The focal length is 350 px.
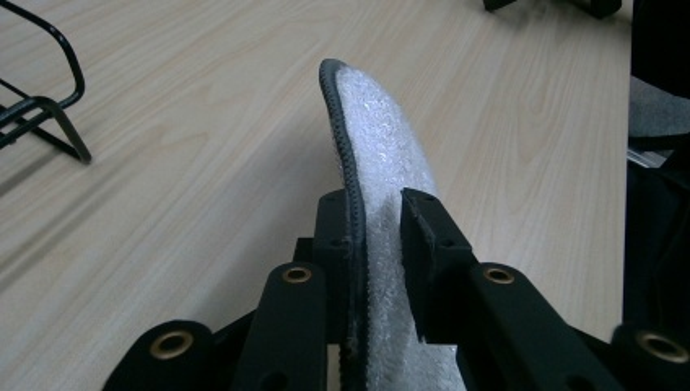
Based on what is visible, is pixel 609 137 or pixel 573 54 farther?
pixel 573 54

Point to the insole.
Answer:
(383,147)

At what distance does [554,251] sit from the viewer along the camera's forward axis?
195 millimetres

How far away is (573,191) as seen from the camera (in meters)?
0.222

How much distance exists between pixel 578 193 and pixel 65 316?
0.899 ft

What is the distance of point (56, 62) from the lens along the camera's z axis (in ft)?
0.642

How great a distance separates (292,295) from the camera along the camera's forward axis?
64 millimetres

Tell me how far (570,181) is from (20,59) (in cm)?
33.1

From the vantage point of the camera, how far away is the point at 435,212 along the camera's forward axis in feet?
0.291

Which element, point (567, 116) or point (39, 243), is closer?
point (39, 243)

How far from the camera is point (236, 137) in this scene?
193mm

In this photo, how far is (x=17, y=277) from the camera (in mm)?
139

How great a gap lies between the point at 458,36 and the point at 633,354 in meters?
0.286

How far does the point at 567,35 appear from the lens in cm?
32.2

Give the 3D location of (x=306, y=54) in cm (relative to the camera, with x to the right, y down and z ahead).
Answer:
(-2.6, -9.6, 23.9)

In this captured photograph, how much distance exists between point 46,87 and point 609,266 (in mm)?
323

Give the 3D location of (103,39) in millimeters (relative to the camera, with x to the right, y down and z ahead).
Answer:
(-146, -94, 211)

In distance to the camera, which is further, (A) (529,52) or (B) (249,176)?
(A) (529,52)
